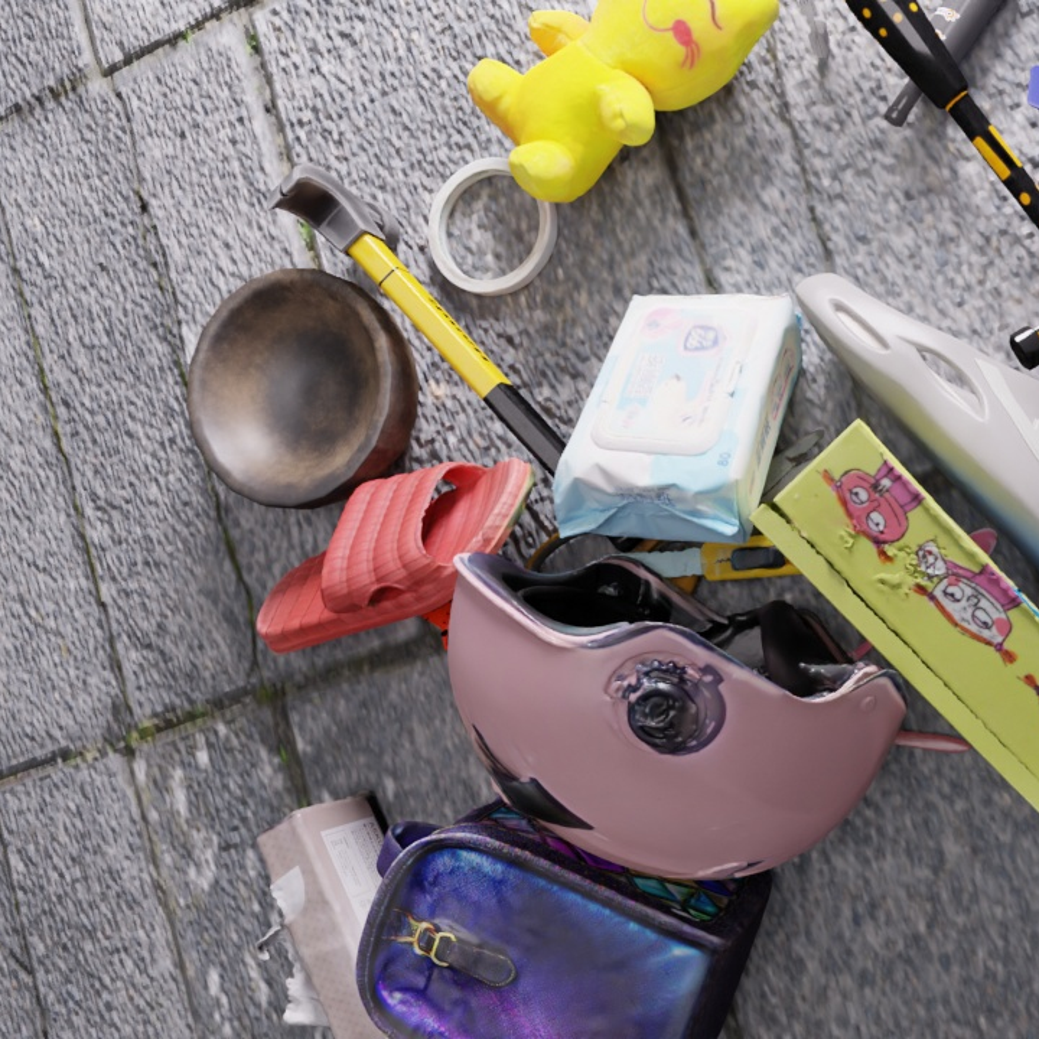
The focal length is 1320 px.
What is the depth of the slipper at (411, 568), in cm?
85.1
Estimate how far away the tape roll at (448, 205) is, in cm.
90.3
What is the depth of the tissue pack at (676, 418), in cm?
78.5
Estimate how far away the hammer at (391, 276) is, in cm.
83.8
